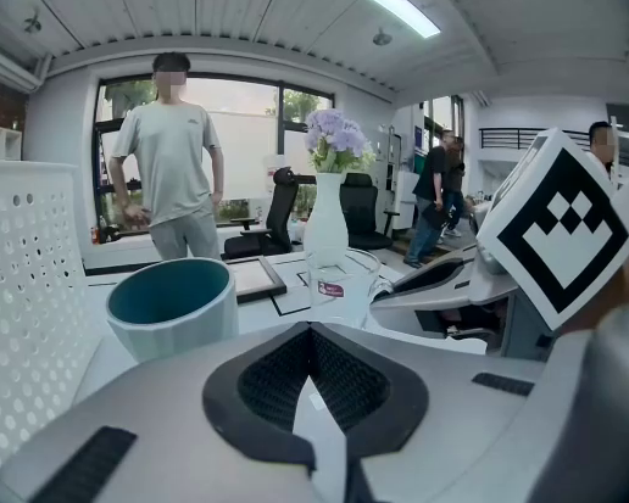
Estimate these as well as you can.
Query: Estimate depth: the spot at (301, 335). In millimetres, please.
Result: 102 millimetres
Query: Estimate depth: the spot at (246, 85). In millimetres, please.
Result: 1895 millimetres
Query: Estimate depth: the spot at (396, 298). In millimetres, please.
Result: 150 millimetres
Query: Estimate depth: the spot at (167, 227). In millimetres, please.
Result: 825 millimetres
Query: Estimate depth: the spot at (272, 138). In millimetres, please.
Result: 2351 millimetres
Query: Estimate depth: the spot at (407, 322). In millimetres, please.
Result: 140 millimetres
